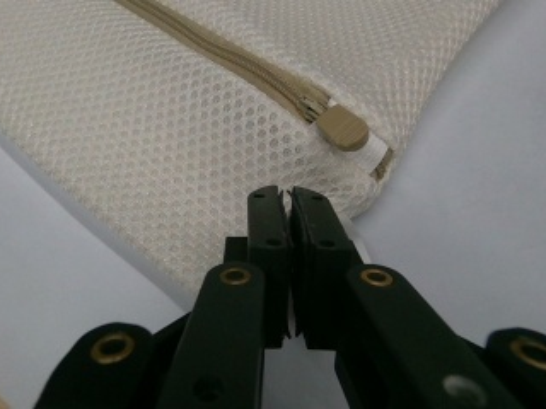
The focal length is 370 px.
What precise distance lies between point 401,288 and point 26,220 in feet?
0.406

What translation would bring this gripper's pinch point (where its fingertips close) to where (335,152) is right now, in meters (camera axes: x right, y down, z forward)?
(0.017, -0.022, 0.002)

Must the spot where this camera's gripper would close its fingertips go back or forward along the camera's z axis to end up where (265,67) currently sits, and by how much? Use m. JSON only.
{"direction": "forward", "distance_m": 0.028}

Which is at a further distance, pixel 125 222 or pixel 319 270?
pixel 125 222

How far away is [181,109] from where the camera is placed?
13.6 cm

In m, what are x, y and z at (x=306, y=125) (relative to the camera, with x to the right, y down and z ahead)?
(0.010, -0.025, 0.120)

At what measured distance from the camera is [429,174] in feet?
0.440

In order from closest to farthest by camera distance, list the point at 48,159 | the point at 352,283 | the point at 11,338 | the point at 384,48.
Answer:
1. the point at 352,283
2. the point at 11,338
3. the point at 48,159
4. the point at 384,48

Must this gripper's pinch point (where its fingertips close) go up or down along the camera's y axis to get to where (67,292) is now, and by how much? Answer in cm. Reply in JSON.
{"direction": "down", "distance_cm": 2.1}

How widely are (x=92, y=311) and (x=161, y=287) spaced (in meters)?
0.026

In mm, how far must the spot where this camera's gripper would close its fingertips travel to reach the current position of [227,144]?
34

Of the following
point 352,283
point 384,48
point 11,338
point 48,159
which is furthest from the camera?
point 384,48

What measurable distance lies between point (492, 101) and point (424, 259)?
7.9cm

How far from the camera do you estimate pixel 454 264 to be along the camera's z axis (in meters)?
0.119

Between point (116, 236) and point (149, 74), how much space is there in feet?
0.250

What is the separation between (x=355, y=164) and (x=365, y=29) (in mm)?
80

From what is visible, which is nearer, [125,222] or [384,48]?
[125,222]

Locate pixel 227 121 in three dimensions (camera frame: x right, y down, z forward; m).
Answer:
(-0.016, -0.029, 0.128)

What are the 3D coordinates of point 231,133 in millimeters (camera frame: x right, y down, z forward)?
(-14, -24, 125)

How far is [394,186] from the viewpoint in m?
0.131

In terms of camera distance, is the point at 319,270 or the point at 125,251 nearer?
the point at 319,270

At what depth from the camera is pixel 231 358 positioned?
0.051 metres

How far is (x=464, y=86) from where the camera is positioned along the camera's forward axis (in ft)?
0.510

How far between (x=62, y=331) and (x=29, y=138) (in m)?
0.075

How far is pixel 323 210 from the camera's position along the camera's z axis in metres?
0.090

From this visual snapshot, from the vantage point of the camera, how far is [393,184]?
13.1 cm

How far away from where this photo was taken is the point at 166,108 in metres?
0.138
